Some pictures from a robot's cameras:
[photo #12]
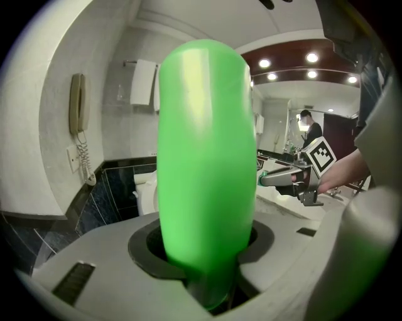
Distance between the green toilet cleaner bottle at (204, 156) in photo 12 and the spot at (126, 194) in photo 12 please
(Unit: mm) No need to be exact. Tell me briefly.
Just about 960 mm.

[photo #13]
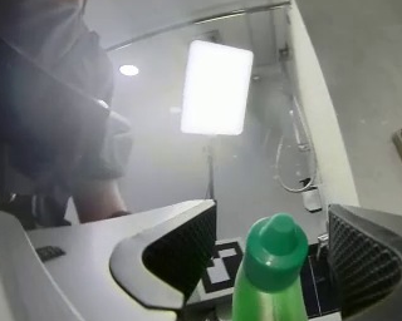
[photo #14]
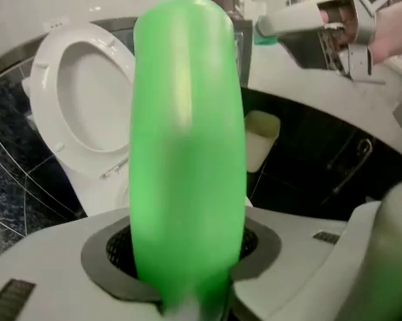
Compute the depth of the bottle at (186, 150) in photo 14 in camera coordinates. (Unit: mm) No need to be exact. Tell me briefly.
Roughly 49 mm.

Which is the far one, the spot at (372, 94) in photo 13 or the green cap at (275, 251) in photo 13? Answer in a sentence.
I think the spot at (372, 94) in photo 13.

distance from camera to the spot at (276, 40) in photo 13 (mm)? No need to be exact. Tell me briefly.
934 mm, roughly.

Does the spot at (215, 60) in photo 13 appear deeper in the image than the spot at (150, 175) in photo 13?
no

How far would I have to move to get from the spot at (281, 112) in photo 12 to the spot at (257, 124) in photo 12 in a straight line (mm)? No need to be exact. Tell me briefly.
Close to 836 mm.

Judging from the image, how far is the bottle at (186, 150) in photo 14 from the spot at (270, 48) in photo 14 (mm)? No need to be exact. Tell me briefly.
approx 464 mm

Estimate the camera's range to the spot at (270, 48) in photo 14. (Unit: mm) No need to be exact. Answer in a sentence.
The camera is 289 mm from the spot at (270, 48) in photo 14.

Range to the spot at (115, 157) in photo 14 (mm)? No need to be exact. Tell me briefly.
Approximately 368 mm.

